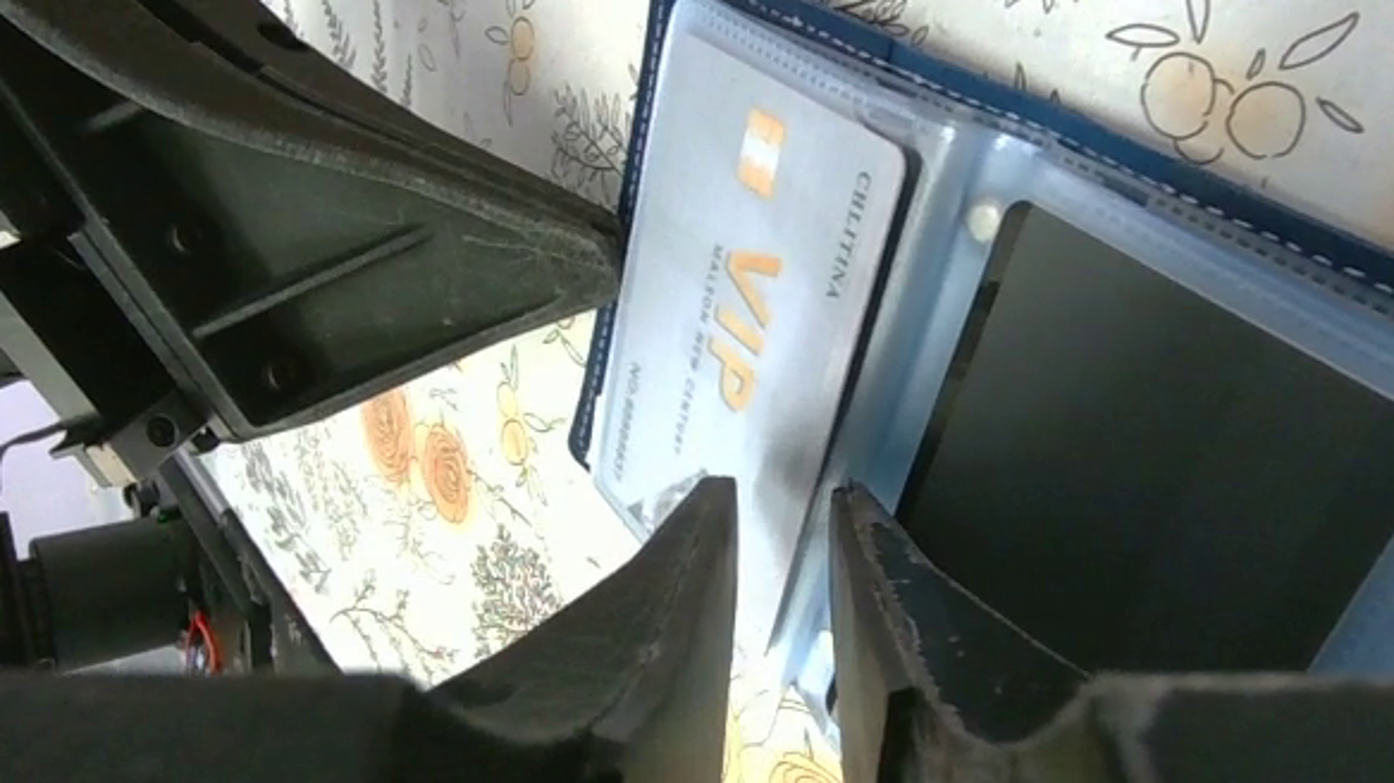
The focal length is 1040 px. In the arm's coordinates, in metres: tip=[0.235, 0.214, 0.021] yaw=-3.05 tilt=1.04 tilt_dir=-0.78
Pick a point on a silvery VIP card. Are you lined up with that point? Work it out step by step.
Silvery VIP card: at (774, 182)
Going straight down, the gripper lands at: (801, 496)
Error right in the image ~ -0.005 m
Error up in the image ~ 0.046 m
Image right, in the arm's axes = (cos(yaw), sin(yaw)) = (cos(-3.05), sin(-3.05)) = (-0.996, -0.091)
Image up, in the arm's axes = (-sin(yaw), cos(yaw)) = (0.091, -0.996)
Move = error right * image right + error up * image up = -0.005 * (-0.996, -0.091) + 0.046 * (0.091, -0.996) = (0.009, -0.045) m
Target = tip + move = (0.235, 0.214) + (0.009, -0.045) = (0.244, 0.169) m
Distance to move = sqrt(0.009**2 + (-0.045)**2) = 0.046 m
Lined up (within 0.02 m)? 0.046 >= 0.02, so no
